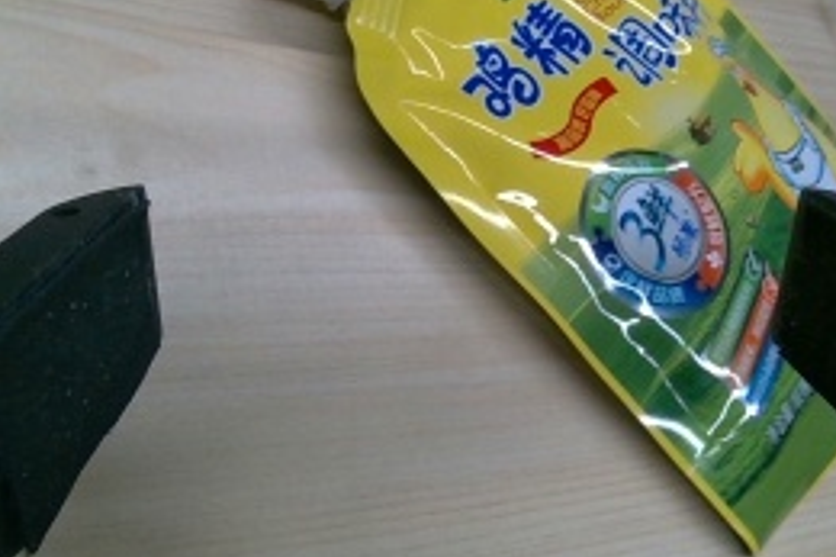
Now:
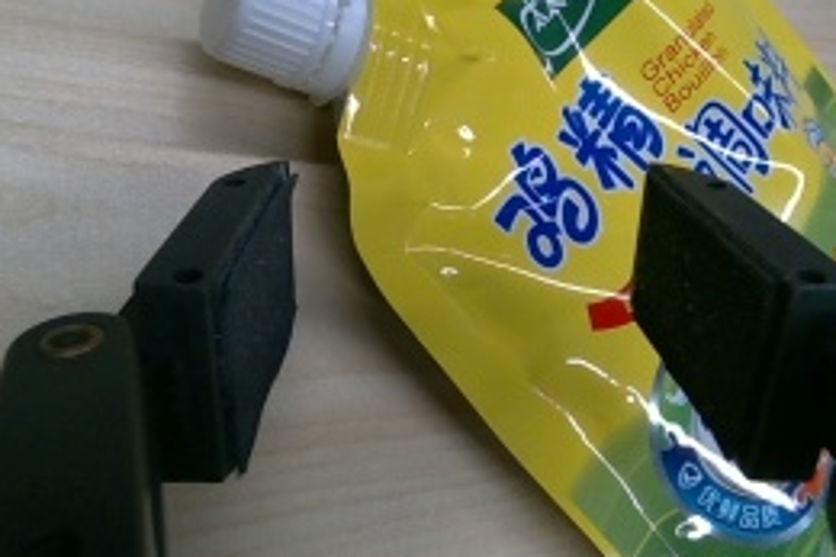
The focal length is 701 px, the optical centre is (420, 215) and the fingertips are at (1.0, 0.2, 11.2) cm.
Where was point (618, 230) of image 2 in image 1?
[554, 100]
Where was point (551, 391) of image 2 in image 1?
[505, 194]
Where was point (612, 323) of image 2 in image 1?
[548, 155]
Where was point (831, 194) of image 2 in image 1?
[728, 85]
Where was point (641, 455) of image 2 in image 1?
[576, 247]
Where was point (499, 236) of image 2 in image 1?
[464, 98]
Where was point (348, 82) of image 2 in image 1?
out of view
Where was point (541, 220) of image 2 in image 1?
[496, 91]
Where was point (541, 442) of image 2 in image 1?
[499, 230]
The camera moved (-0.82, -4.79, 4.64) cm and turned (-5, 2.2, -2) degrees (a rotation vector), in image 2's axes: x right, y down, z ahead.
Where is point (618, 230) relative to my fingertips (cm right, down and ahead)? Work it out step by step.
Same point in image 1: (554, 100)
Lens distortion: small
Without the rotation = (554, 100) rotated by (5, -2.2, 2) degrees = (533, 41)
Shift in y = 41 − 230 = -189 px
Pixels from centre = 41 − 215 = -174 px
Depth = (focal length × move down − pixels from centre × move ahead) ÷ shift = (701 × (-4.79) − (-174) × 4.64) ÷ (-189) = (-3357.79 − (-807.36)) ÷ (-189) = -2550.43 ÷ (-189) = 13.5 cm
Right of the camera = (x − centre x) × depth ÷ focal length = (618 − 420) × 13.5 ÷ 701 = 3.8 cm
Down from the camera = (y − centre y) × depth ÷ focal length = (230 − 215) × 13.5 ÷ 701 = 0.3 cm
From the fingertips = (right, down, depth) − fingertips = (3.8, 0.3, 13.5) − (1.0, 0.2, 11.2) = (2.8, 0.1, 2.3) cm
Is that point where the fingertips would close? no
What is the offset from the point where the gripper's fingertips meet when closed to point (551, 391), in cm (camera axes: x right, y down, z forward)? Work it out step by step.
Same point in image 1: (505, 194)
Lens distortion: small
Without the rotation = (505, 194) rotated by (5, -2.2, 2) degrees = (480, 135)
Shift in y = 135 − 391 = -256 px
Pixels from centre = 135 − 215 = -80 px
Depth = (focal length × move down − pixels from centre × move ahead) ÷ shift = (701 × (-4.79) − (-80) × 4.64) ÷ (-256) = (-3357.79 − (-371.2)) ÷ (-256) = -2986.59 ÷ (-256) = 11.7 cm
Right of the camera = (x − centre x) × depth ÷ focal length = (551 − 420) × 11.7 ÷ 701 = 2.2 cm
Down from the camera = (y − centre y) × depth ÷ focal length = (391 − 215) × 11.7 ÷ 701 = 2.9 cm
From the fingertips = (right, down, depth) − fingertips = (2.2, 2.9, 11.7) − (1.0, 0.2, 11.2) = (1.2, 2.7, 0.5) cm
Is that point where the fingertips would close? no
